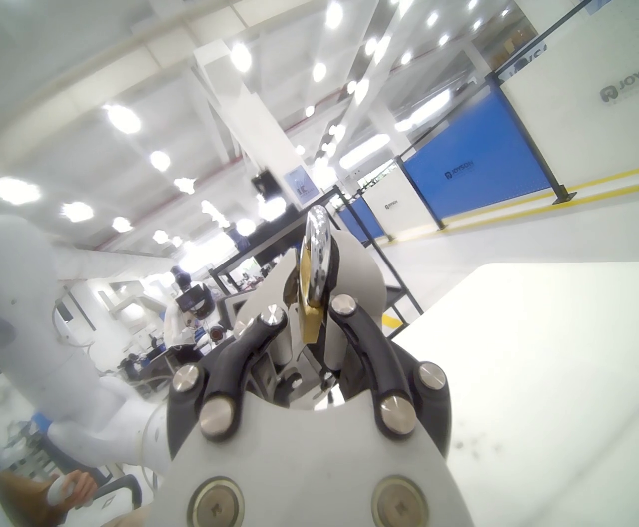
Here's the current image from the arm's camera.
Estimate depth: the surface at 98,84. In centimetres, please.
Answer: Roughly 256.0cm.
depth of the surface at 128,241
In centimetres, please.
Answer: Approximately 537.2cm.
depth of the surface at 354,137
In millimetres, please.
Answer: I'd estimate 6133mm.
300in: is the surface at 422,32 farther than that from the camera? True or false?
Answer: False.
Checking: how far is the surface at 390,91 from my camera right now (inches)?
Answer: 223.4in or so.
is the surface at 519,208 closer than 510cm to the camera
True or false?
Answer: True.
